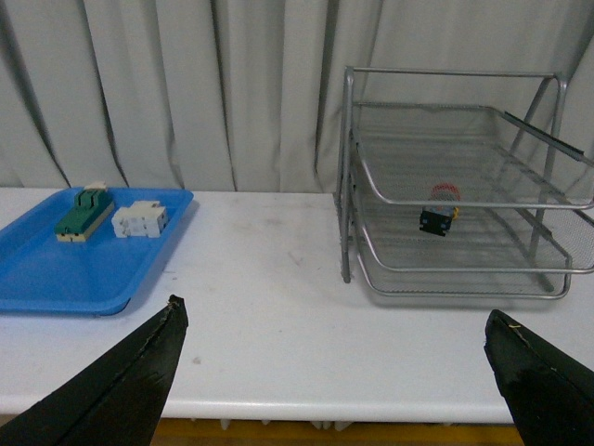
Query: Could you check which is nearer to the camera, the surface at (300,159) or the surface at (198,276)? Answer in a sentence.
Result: From the camera's viewpoint, the closer of the surface at (300,159) and the surface at (198,276) is the surface at (198,276).
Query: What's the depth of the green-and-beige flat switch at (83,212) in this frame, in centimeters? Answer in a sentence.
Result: The camera is separated from the green-and-beige flat switch at (83,212) by 61.3 cm.
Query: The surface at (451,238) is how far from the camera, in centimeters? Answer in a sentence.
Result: The camera's distance to the surface at (451,238) comes out to 60.9 cm.
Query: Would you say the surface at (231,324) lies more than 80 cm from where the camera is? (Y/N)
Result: N
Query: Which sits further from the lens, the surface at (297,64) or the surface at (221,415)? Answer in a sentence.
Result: Of the surface at (221,415) and the surface at (297,64), the camera is farther from the surface at (297,64).
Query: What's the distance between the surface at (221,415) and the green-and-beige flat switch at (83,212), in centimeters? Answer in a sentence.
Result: The segment joining the surface at (221,415) and the green-and-beige flat switch at (83,212) has a length of 43.8 cm.
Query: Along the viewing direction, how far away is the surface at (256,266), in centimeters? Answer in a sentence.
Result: The surface at (256,266) lies at roughly 54.3 cm from the camera.
